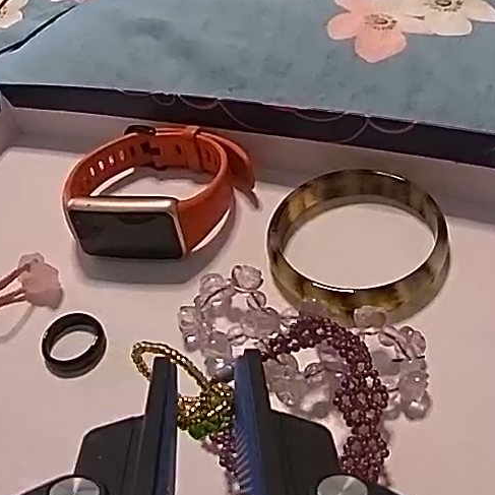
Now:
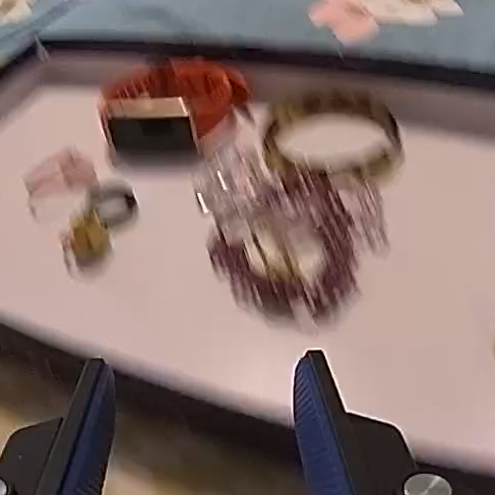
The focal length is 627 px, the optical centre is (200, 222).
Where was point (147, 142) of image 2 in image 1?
[122, 243]
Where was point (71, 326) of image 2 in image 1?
out of view
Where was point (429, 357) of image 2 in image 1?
out of view
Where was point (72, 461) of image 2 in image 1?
on the gripper
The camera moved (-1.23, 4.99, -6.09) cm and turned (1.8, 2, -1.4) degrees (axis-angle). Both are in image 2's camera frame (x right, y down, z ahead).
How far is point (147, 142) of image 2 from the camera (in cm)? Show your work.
Match in image 1: (122, 243)
Lens distortion: small
With the camera's turn undone = (122, 243) rotated by (-1.8, -2, 1.4) degrees = (99, 261)
Shift in y = 261 - 142 = 119 px
Pixels from centre = 261 - 222 = 39 px
Depth = (focal length * move down - pixels from centre * move ahead) / shift = (627 * 4.99 - 39 * (-6.09)) / 119 = (3128.73 - (-237.51)) / 119 = 3366.24 / 119 = 28.3 cm
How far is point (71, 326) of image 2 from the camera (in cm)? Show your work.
Match in image 1: out of view, so can't triangulate
Depth by eye: about 22.1 cm
